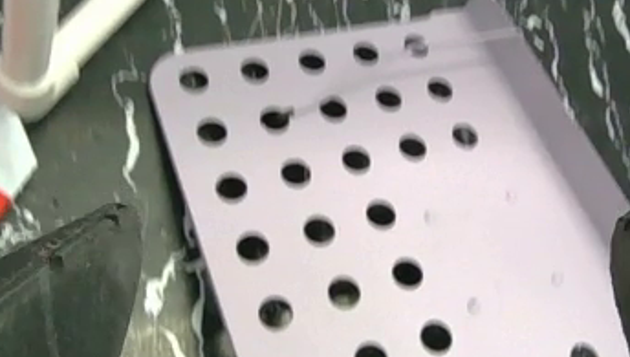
camera range to pixel [396, 21]: 24.9 inches
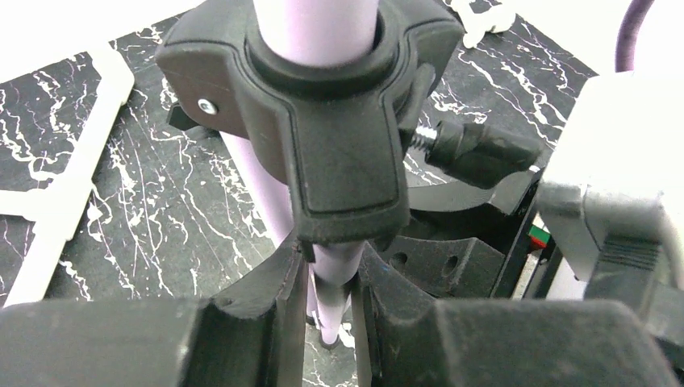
camera range to pixel [272, 372]: 2.7 inches
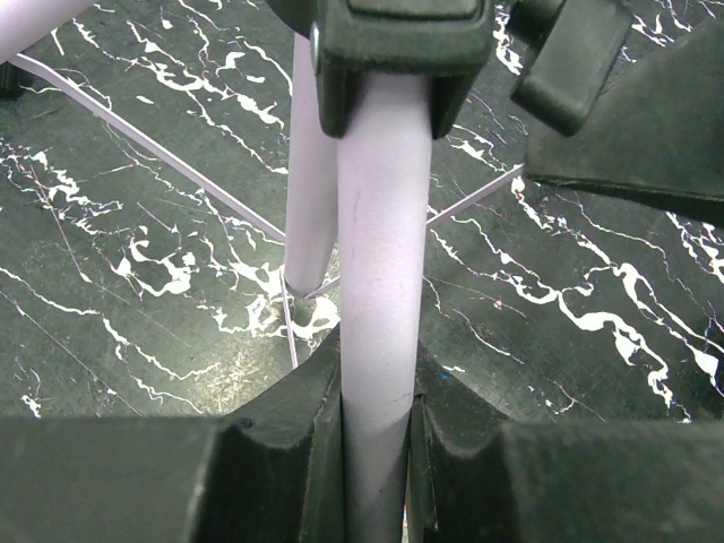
camera range to pixel [695, 350]: 12.5 inches
